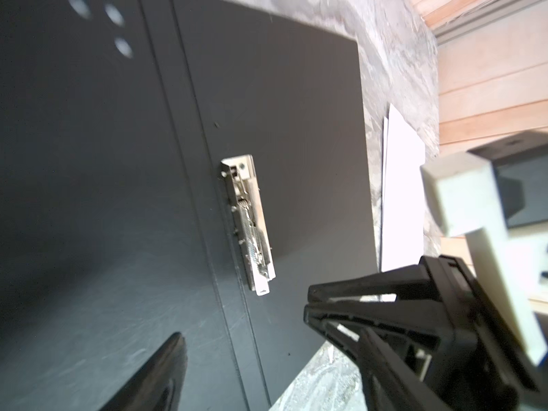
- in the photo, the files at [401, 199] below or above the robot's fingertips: above
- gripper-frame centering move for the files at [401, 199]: right by 24.4 centimetres / down by 8.1 centimetres
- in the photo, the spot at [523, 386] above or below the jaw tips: below
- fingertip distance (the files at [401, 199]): 41.1 centimetres
